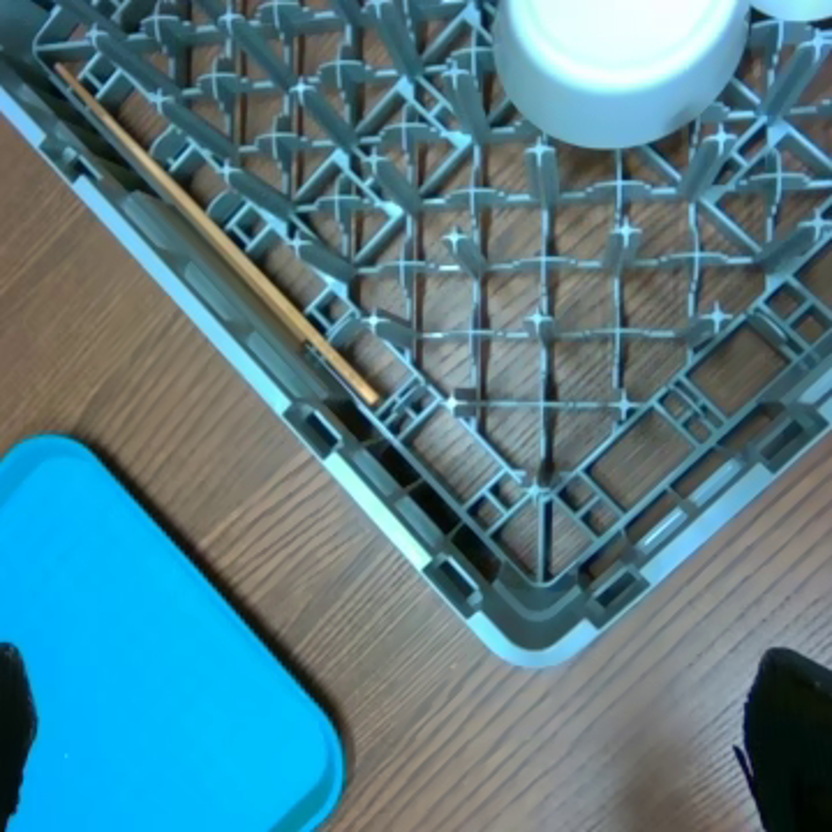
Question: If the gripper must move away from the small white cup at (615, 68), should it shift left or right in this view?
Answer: left

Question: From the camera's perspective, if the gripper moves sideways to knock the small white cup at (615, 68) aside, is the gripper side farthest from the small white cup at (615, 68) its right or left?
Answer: left

